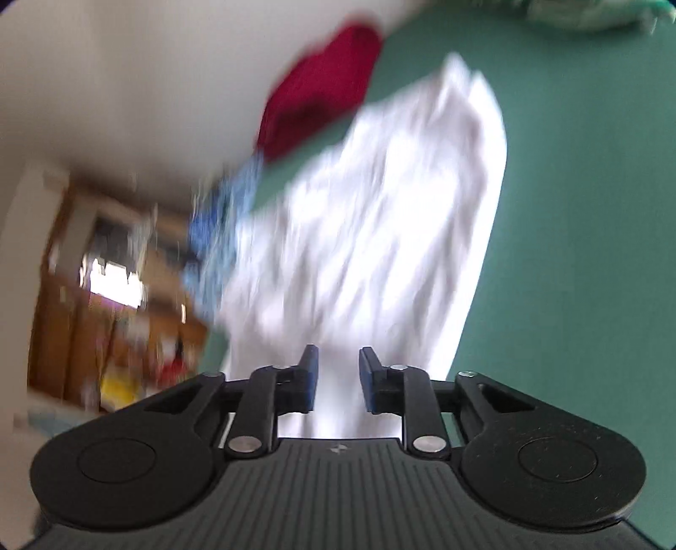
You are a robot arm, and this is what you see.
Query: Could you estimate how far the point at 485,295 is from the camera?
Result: about 5.6 inches
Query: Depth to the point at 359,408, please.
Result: about 6.7 inches
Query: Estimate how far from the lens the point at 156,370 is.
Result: about 77.3 inches
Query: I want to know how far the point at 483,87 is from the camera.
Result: about 7.0 inches
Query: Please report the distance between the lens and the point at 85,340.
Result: about 79.6 inches
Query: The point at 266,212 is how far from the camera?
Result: about 17.8 inches
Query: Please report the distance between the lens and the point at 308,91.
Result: about 13.0 inches
